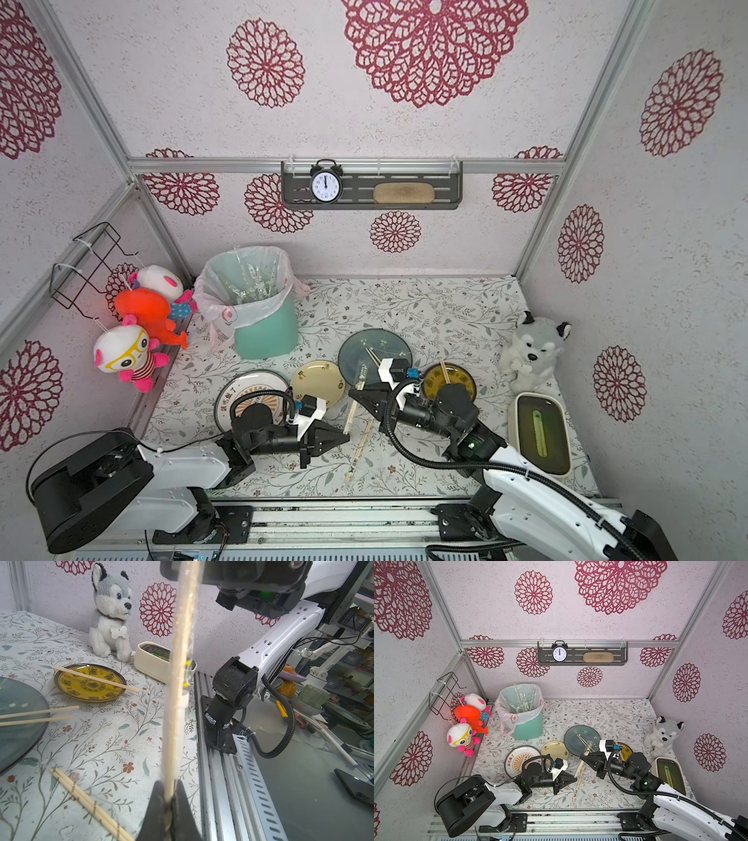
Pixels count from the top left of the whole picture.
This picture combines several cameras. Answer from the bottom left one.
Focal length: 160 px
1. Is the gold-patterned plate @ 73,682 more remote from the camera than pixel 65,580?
No.
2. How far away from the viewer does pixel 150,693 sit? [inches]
I'd estimate 16.7 inches.
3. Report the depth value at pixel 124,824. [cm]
It's about 18.0 centimeters away.
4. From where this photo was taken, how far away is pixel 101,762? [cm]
That's 22.5 centimeters.
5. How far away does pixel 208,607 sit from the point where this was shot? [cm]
I'd say 57.5 centimeters.
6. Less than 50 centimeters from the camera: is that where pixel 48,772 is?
Yes.
